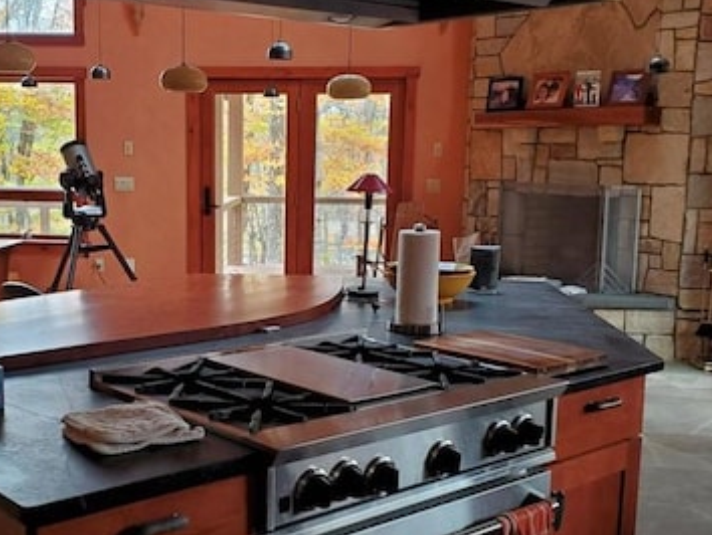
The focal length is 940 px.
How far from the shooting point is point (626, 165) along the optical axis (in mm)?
6700

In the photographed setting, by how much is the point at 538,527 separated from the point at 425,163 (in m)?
5.78

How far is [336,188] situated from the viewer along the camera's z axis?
312 inches

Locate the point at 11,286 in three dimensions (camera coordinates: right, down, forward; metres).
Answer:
(-1.58, 0.09, 4.17)

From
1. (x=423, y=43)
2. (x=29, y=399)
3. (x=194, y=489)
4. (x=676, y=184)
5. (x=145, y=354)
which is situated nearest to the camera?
(x=194, y=489)

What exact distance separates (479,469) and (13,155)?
23.3 feet

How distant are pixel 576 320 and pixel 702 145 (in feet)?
12.3

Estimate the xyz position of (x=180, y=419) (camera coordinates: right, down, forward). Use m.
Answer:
(-0.33, 0.29, 1.73)

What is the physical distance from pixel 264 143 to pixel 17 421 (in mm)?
6333

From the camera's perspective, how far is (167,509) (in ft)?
5.05

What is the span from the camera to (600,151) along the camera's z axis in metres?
6.80

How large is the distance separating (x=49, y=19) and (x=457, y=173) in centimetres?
380

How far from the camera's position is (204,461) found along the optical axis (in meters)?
1.59

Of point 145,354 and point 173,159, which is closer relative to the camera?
point 145,354

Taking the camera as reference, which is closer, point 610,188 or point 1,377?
point 1,377

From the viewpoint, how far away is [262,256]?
26.6 ft

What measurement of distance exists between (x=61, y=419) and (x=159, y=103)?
644cm

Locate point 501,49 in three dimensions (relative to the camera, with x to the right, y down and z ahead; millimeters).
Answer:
(1083, -1639, 7239)

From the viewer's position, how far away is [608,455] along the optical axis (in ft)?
8.11

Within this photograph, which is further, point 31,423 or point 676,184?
point 676,184

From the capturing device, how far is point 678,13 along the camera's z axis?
6.39 m

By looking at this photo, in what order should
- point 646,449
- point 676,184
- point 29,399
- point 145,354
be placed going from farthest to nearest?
point 676,184
point 646,449
point 145,354
point 29,399

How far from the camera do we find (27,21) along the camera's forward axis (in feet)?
26.5
